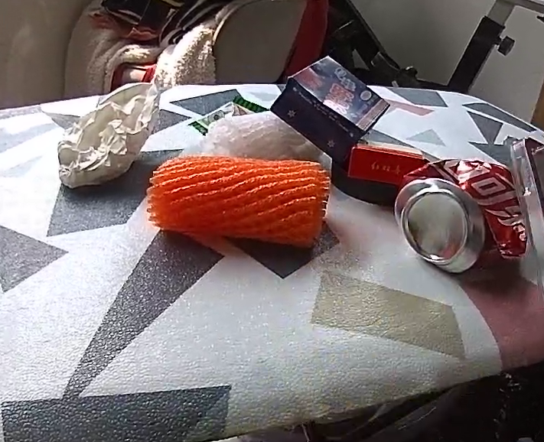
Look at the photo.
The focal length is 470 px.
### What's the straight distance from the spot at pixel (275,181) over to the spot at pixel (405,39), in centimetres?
143.1 centimetres

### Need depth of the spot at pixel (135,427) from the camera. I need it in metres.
0.195 metres

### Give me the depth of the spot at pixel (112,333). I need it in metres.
0.241 metres

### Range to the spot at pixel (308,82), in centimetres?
38.7 centimetres

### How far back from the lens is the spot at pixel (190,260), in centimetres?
29.9 centimetres

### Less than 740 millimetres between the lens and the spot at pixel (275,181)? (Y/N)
Y

